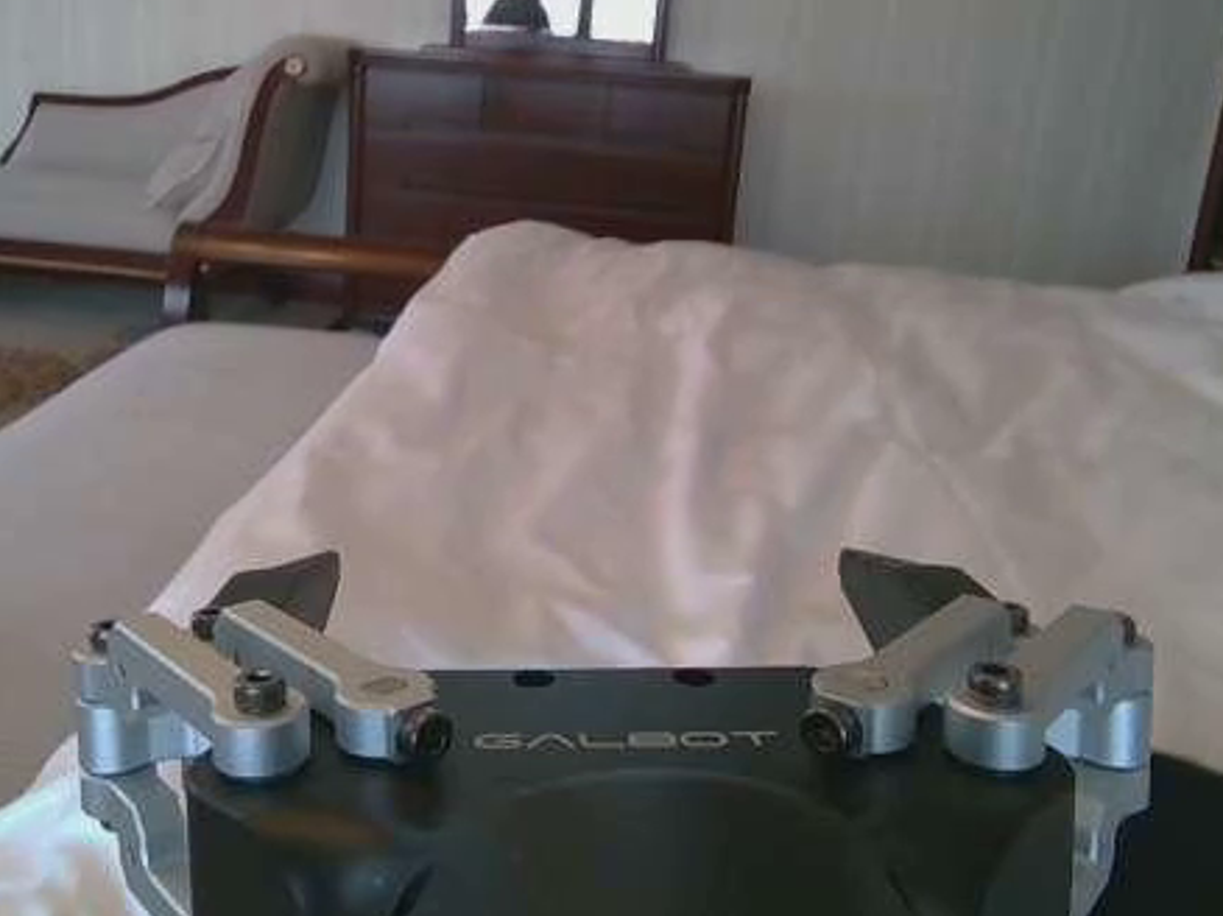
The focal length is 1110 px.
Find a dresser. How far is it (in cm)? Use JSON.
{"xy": [467, 141], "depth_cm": 322.2}
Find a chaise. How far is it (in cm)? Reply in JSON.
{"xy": [96, 188], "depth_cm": 333.6}
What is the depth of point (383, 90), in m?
3.205
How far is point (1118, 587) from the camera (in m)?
0.662
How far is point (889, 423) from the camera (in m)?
0.928
